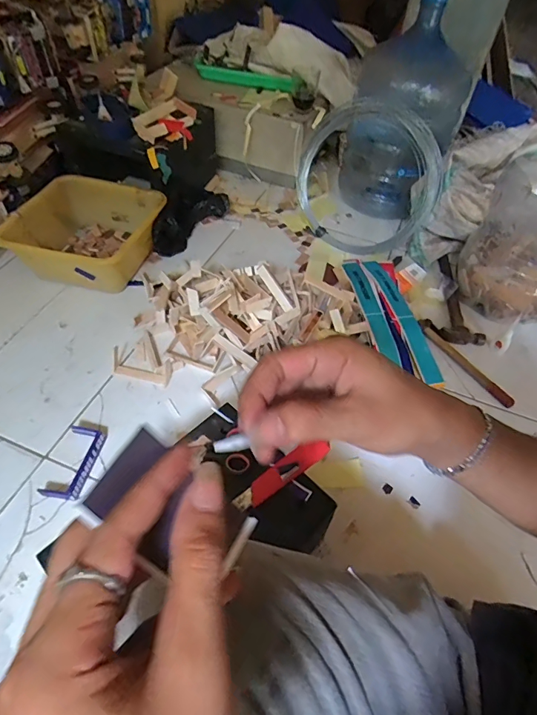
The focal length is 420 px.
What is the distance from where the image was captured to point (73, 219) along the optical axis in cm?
98.6

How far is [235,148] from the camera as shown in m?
1.09

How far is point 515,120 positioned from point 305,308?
124.1cm

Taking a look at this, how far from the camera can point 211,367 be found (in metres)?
0.78

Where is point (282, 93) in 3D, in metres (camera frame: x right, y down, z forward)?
(0.036, -0.664, 1.011)

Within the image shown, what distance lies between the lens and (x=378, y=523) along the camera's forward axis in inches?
25.30

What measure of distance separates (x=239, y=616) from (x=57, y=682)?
14.9cm

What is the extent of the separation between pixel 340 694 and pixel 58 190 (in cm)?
103.4

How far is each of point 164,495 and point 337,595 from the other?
0.21 m

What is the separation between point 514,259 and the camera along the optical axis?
780mm

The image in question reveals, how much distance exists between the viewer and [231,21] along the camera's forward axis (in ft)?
3.96

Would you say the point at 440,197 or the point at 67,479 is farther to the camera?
the point at 440,197

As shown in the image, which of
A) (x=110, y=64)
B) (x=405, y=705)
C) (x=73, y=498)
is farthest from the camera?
(x=110, y=64)

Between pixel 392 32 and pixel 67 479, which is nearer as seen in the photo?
pixel 67 479

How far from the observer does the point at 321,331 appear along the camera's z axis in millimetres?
790

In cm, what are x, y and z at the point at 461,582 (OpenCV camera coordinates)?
(28.1, 32.5, 61.7)

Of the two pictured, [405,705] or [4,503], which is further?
[4,503]

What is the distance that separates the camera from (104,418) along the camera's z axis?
28.23 inches

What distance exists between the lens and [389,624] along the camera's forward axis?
34.2 cm

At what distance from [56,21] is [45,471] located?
1016 mm

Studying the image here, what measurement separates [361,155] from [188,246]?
49.2cm

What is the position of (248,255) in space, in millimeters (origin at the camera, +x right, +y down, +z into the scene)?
(-49, -248, 993)

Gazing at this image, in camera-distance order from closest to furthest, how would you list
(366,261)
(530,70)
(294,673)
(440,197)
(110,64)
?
(294,673)
(440,197)
(366,261)
(110,64)
(530,70)
